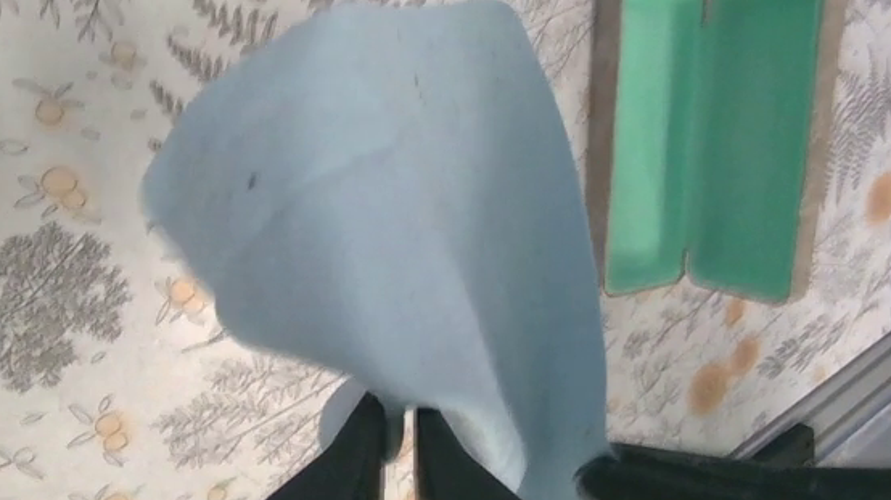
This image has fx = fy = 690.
The approach depth from the fingertips to the light blue cloth at (362, 192) is about 1.1 inches.
The smooth green-lined case at (726, 63) is located 12.0 inches from the end effector's fingertips.
The lateral offset of the light blue cloth at (362, 192) from the gripper fingertips is 0.3 inches to the left.
